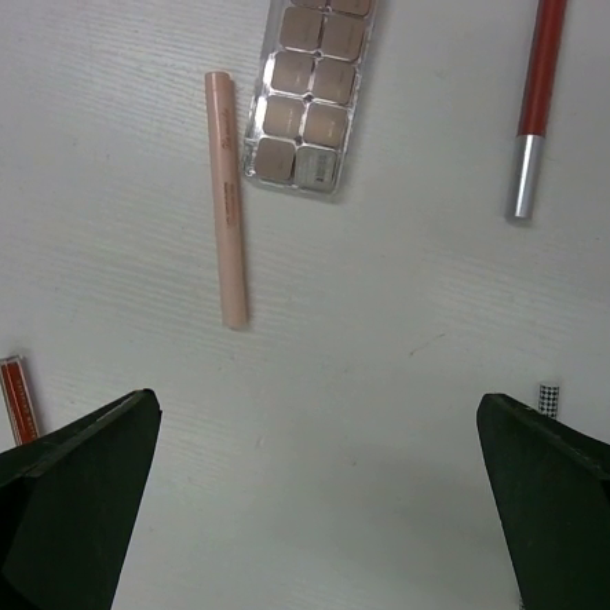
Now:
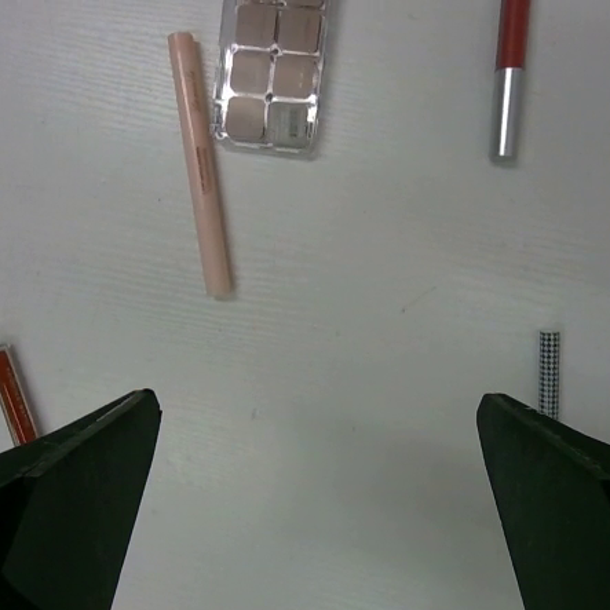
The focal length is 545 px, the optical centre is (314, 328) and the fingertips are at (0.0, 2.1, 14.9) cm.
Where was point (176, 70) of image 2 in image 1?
[211, 108]
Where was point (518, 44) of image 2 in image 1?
[540, 113]
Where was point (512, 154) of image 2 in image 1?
[527, 216]
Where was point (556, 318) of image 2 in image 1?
[557, 373]
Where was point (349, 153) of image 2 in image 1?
[371, 200]
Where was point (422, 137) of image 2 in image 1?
[442, 190]
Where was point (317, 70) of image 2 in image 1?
[347, 120]
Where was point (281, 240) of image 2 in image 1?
[299, 278]
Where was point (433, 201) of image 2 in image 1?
[448, 253]
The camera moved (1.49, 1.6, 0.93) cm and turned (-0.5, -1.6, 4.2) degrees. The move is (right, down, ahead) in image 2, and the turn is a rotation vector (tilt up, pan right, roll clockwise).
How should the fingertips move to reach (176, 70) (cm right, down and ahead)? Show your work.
Match in image 1: (211, 108)
Lens distortion: small
Without the rotation = (211, 108) rotated by (0.5, 1.6, -4.2) degrees = (210, 111)
Shift in y = 111 - 70 = 41 px
Pixels from centre = 111 - 328 = -217 px
Depth = (focal length * move down - pixels from centre * move ahead) / shift = (545 * 1.6 - (-217) * 0.93) / 41 = (872 - (-201.81)) / 41 = 1073.81 / 41 = 26.2 cm
Right of the camera ~ -6.7 cm
Down from the camera ~ -12.5 cm
Offset = (right, down, depth) - fingertips = (-6.7, -12.5, 26.2) - (0.0, 2.1, 14.9) = (-6.7, -14.6, 11.3) cm
Is that point where the fingertips would close? no
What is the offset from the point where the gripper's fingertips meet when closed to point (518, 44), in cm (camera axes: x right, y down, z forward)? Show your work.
Match in image 1: (540, 113)
Lens distortion: small
Without the rotation = (540, 113) rotated by (0.5, 1.6, -4.2) degrees = (542, 88)
Shift in y = 88 - 44 = 44 px
Pixels from centre = 88 - 328 = -240 px
Depth = (focal length * move down - pixels from centre * move ahead) / shift = (545 * 1.6 - (-240) * 0.93) / 44 = (872 - (-223.2)) / 44 = 1095.2 / 44 = 24.9 cm
Right of the camera ~ 9.5 cm
Down from the camera ~ -13.1 cm
Offset = (right, down, depth) - fingertips = (9.5, -13.1, 24.9) - (0.0, 2.1, 14.9) = (9.5, -15.2, 10.0) cm
Is that point where the fingertips would close? no
